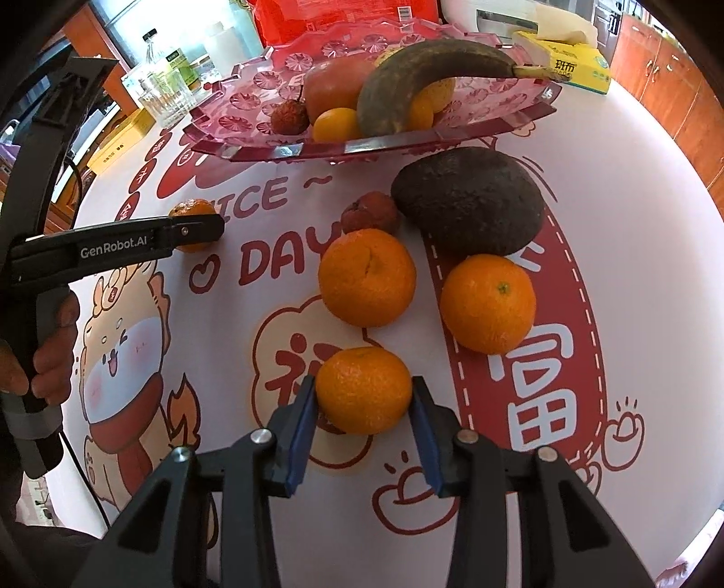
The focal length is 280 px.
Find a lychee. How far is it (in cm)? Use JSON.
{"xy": [371, 212], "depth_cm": 13.1}
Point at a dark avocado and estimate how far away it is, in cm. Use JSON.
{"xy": [470, 201], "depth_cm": 10.6}
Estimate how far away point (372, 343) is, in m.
0.14
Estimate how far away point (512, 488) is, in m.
0.06
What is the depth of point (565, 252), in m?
0.14
